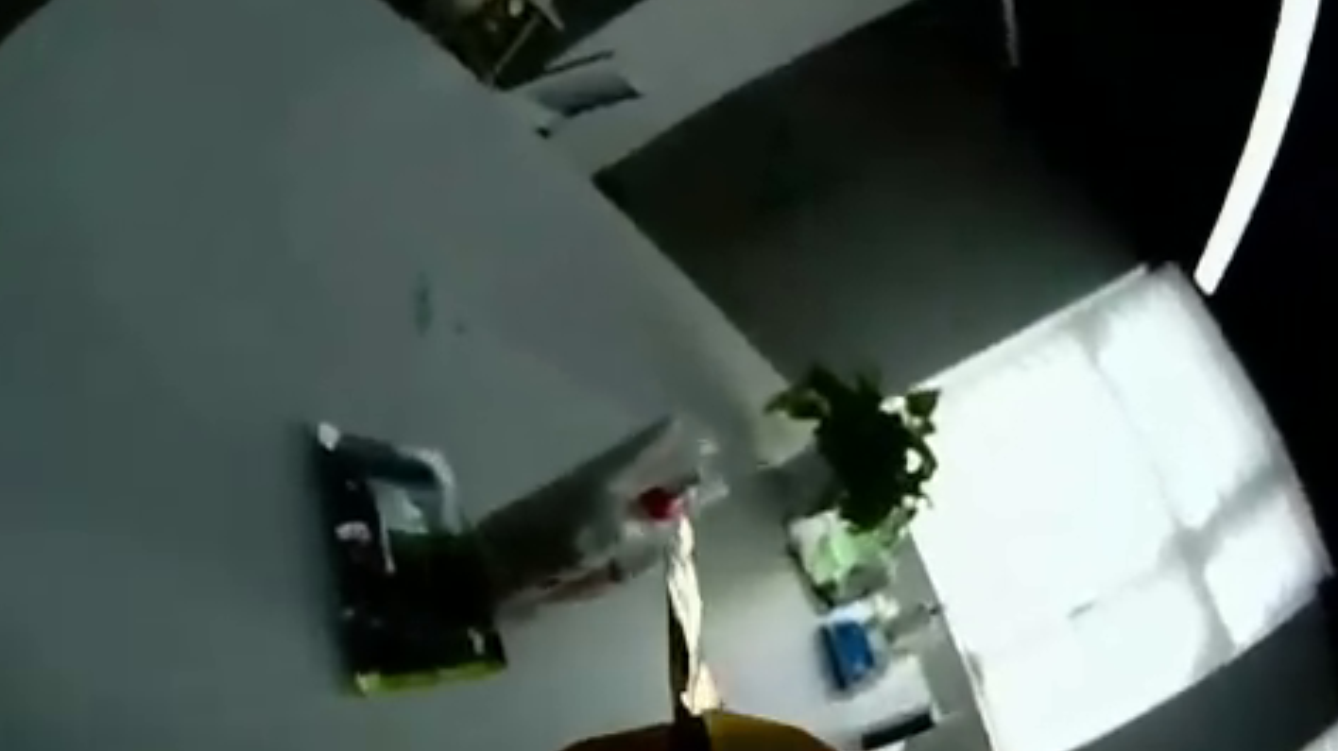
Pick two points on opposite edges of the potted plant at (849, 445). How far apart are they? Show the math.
True size ≈ 27.3 cm
Opposite edges: (838, 510), (863, 376)
Size in the image = √((863 − 838)² + (510 − 376)²) = 136 px
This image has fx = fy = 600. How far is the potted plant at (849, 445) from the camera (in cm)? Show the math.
Distance = focal length × true size / size in the image = 600 × 27.3 / 136 = 120.4 cm
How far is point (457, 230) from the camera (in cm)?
55.5
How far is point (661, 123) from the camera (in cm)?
274.7
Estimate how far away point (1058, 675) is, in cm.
205.9
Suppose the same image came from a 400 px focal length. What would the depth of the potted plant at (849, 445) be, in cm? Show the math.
Distance = focal length × true size / size in the image = 400 × 27.3 / 136 = 80.3 cm
